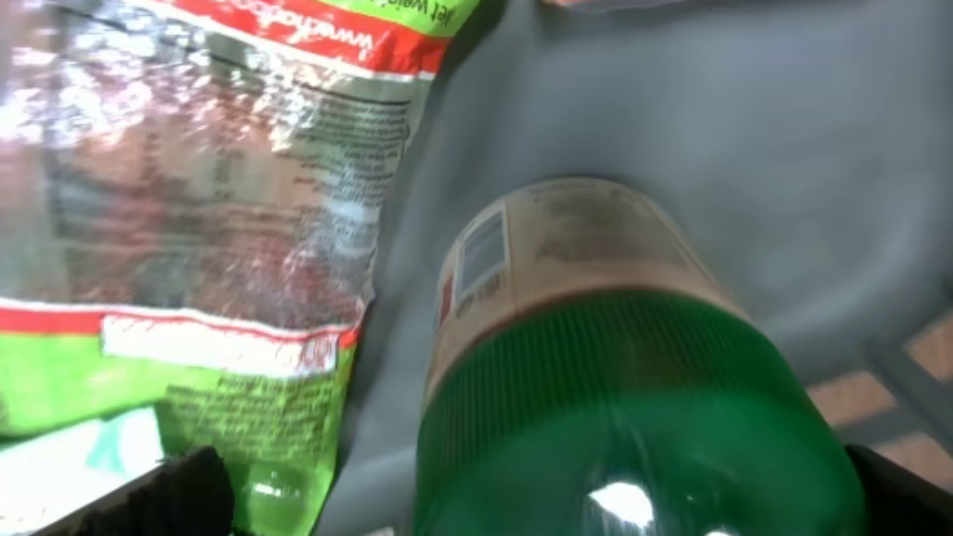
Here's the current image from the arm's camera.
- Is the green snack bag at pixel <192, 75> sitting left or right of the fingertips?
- left
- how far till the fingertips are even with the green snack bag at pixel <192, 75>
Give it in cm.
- 2.7 centimeters
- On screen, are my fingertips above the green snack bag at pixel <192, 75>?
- no
